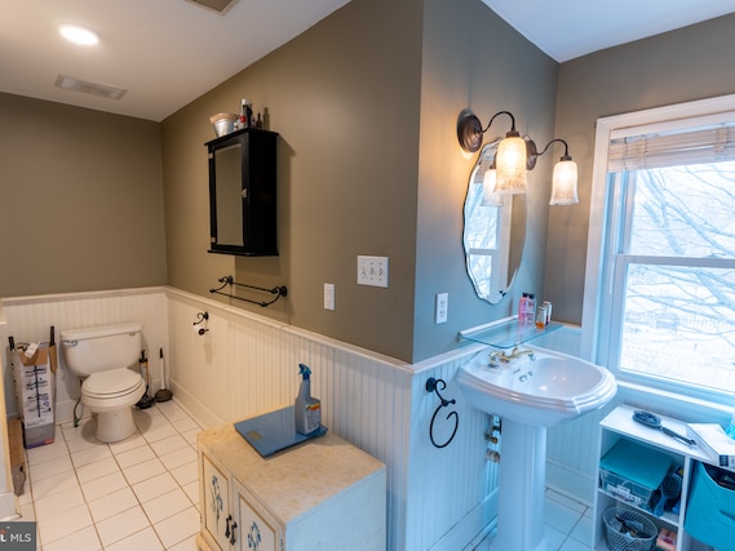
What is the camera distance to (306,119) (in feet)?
5.98

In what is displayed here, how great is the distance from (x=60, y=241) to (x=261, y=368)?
2034mm

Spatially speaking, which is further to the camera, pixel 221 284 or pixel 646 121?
pixel 221 284

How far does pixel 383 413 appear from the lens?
157 centimetres

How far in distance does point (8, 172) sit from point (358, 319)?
2840mm

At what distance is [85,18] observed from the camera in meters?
1.72

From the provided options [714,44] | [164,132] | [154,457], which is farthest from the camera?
[164,132]

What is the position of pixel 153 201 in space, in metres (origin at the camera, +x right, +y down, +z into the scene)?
(-1.87, -0.64, 3.25)

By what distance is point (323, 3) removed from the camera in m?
1.59

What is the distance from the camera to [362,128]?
5.17 ft

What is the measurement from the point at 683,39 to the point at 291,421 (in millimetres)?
2545

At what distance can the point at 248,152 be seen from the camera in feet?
6.29

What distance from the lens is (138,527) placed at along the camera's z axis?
75.3 inches

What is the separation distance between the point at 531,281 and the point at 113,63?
273 cm

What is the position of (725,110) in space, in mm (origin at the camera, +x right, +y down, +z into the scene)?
(1572, -726, 1691)

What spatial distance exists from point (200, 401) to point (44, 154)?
7.18 ft

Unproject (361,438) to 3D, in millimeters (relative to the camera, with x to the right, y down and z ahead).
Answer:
(-30, 724, 1677)

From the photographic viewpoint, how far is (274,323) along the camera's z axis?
2.10 metres

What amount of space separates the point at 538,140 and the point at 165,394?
3.47m

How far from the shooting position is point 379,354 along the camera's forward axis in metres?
1.60

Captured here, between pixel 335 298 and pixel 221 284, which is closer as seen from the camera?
pixel 335 298

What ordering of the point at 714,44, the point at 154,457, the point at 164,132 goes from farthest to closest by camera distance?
the point at 164,132, the point at 154,457, the point at 714,44

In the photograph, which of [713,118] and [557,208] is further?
[557,208]
